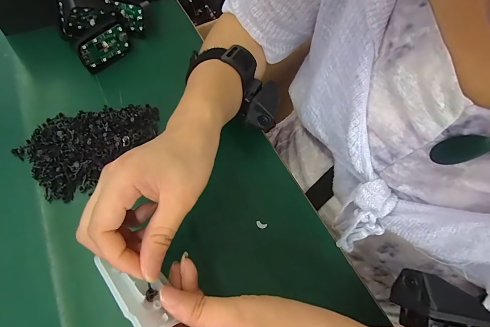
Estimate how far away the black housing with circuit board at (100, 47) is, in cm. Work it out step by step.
Opposite edges: (81, 62), (126, 32)
Real size ≈ 7.0 cm
Size in pixels = √((126 − 81)² + (62 − 32)²) = 54 px
Focal length ≈ 280 px
Distance from the camera = focal length × real size ÷ size in pixels = 280 × 7.0 ÷ 54 = 36.3 cm
